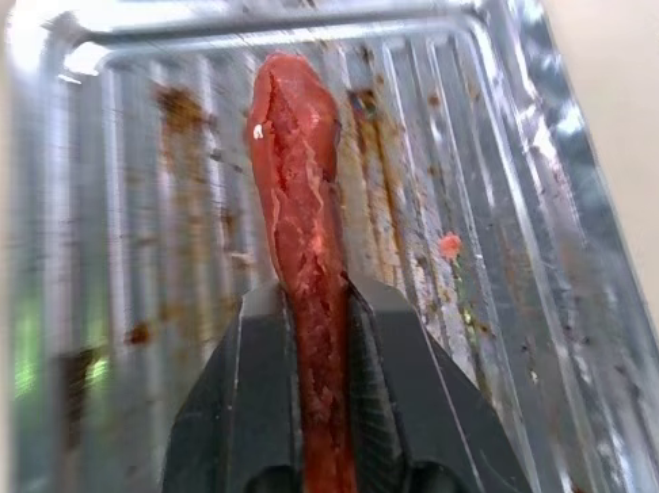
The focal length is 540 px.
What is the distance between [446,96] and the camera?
0.491 feet

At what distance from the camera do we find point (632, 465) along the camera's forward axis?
122 millimetres

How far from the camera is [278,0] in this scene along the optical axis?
0.151 m

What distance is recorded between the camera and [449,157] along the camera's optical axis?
5.70 inches

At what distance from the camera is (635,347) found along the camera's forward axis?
0.130 metres

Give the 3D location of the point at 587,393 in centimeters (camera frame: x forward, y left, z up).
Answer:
(12.8, -6.0, -3.4)

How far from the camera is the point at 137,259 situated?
12.7 cm

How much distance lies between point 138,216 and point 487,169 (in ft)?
0.299

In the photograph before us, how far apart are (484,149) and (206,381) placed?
0.105 m

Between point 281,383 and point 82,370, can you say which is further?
point 82,370

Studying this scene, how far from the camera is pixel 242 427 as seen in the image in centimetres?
6.0

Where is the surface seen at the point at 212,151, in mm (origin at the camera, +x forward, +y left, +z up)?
(138, 31, 25)

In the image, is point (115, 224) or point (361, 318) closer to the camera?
point (361, 318)

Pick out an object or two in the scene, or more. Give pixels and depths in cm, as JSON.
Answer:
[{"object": "red sausage", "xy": [297, 182], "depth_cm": 9.1}]

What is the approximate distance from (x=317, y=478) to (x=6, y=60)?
138 mm

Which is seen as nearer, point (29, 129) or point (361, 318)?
point (361, 318)

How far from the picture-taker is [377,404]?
0.219ft

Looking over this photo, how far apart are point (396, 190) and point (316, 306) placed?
6.5 cm
